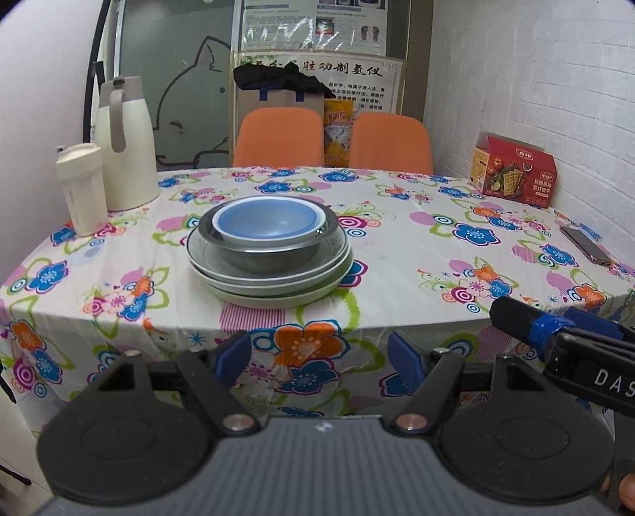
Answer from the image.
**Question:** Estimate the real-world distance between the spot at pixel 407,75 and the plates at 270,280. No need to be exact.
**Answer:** Estimated: 64 inches.

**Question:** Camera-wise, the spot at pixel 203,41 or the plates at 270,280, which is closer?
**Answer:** The closer one is the plates at 270,280.

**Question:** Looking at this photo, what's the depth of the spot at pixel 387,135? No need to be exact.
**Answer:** Roughly 44 inches.

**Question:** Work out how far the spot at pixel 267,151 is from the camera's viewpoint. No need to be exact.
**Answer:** It's about 43 inches away.

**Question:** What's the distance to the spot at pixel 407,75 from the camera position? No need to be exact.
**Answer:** 54 inches or so.

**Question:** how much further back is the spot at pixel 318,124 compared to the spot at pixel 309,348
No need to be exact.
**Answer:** Roughly 32 inches.

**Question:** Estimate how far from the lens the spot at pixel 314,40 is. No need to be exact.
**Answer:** The camera is 49 inches from the spot at pixel 314,40.

